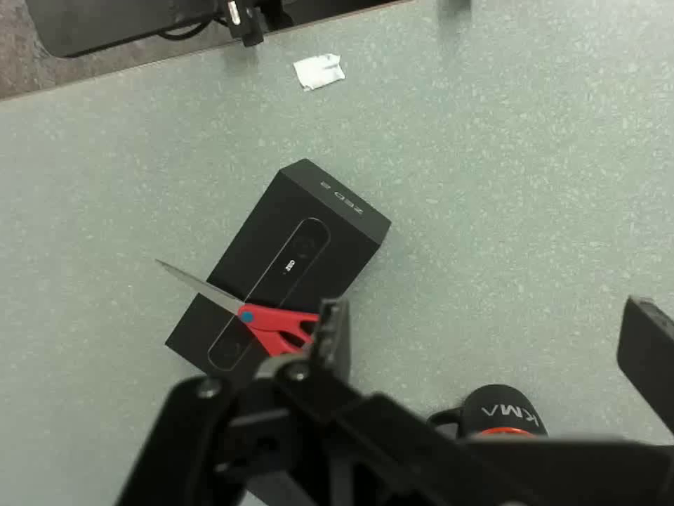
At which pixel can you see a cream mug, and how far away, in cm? No cream mug in view, so I can't say.
Give the pixel coordinates of the mug. x=503, y=409
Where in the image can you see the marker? I don't see a marker.
